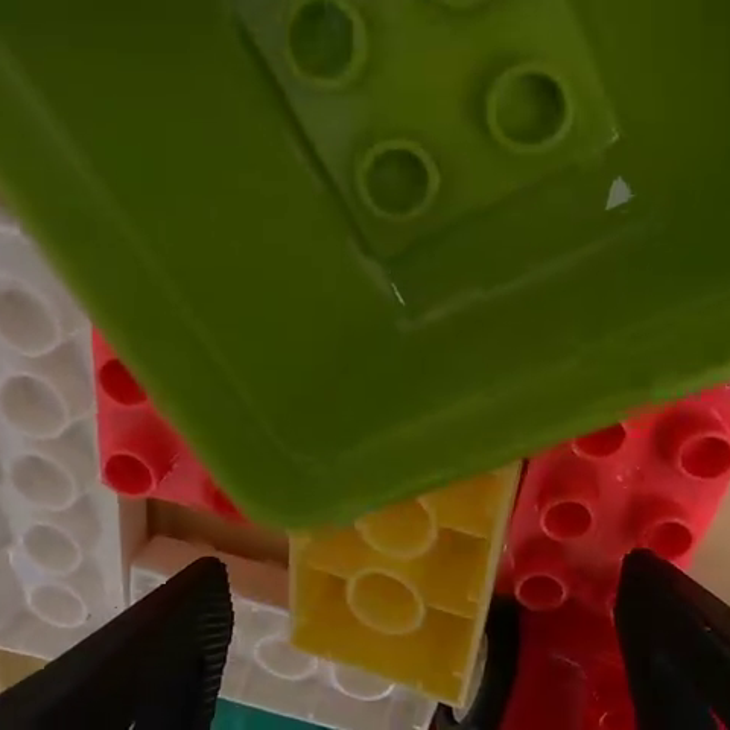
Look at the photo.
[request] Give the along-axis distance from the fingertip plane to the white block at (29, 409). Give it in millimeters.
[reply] 22 millimetres.
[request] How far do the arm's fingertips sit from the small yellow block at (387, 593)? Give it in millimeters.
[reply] 7 millimetres.
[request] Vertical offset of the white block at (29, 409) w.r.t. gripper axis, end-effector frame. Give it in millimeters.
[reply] 20 millimetres up.
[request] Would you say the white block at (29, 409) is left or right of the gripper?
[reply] Left.
